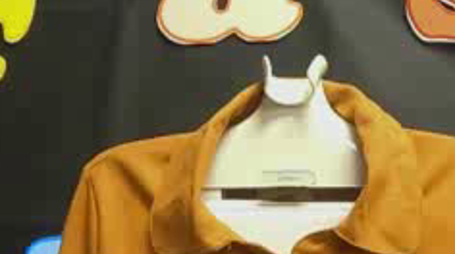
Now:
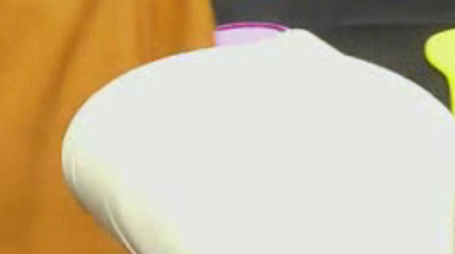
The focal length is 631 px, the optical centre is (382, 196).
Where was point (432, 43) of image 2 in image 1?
out of view
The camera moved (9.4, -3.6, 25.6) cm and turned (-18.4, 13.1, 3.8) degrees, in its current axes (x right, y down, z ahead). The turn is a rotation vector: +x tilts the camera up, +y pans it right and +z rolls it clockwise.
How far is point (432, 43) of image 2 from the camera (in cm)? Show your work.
Match in image 1: out of view, so can't triangulate
Depth: about 79.2 cm
